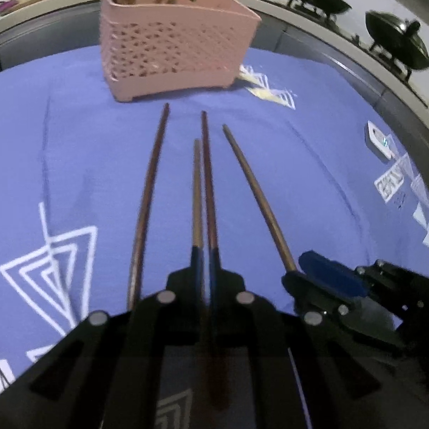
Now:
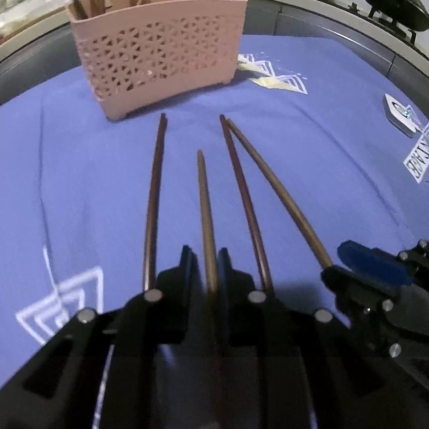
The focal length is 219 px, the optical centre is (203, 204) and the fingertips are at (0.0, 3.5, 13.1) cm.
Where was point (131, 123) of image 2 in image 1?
[136, 106]
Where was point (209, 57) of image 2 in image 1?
[216, 62]
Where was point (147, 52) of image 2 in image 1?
[165, 46]
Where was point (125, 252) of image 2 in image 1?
[121, 215]
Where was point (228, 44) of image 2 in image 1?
[235, 54]
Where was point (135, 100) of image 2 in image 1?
[144, 87]
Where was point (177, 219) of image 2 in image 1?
[171, 197]
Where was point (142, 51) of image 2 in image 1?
[161, 44]
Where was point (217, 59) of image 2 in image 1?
[222, 65]
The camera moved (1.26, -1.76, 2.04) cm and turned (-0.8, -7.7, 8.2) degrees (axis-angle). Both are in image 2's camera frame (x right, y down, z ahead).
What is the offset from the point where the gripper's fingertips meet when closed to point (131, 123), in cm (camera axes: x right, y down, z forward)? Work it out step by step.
In image 1: (136, 106)
Lens distortion: too large to triangulate
Depth by eye ≈ 18.2 cm
Right of the camera ≈ -6.6 cm
Down from the camera ≈ -7.4 cm
Offset = (right, down, depth) - fingertips = (-6.6, -7.4, 18.2) - (0.0, 3.5, 13.1) = (-6.6, -10.9, 5.1) cm
Between the fingers? no
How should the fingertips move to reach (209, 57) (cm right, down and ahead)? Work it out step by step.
In image 1: (216, 62)
Lens distortion: too large to triangulate
Depth by eye ≈ 18.1 cm
Right of the camera ≈ 0.5 cm
Down from the camera ≈ -14.5 cm
Offset = (right, down, depth) - fingertips = (0.5, -14.5, 18.1) - (0.0, 3.5, 13.1) = (0.5, -18.0, 5.0) cm
Between the fingers? no
